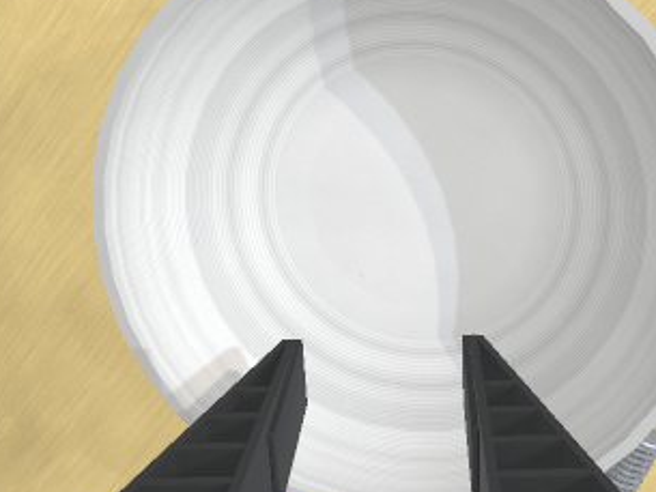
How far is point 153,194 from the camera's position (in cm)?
20.4

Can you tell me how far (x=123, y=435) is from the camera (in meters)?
0.26

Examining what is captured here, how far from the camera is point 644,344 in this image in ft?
0.59

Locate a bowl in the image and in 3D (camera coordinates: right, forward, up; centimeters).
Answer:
(409,196), at (2.2, 20.9, 1.3)

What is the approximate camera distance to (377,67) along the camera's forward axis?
0.659 ft

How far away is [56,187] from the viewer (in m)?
0.24

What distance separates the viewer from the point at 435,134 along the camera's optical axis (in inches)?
7.95
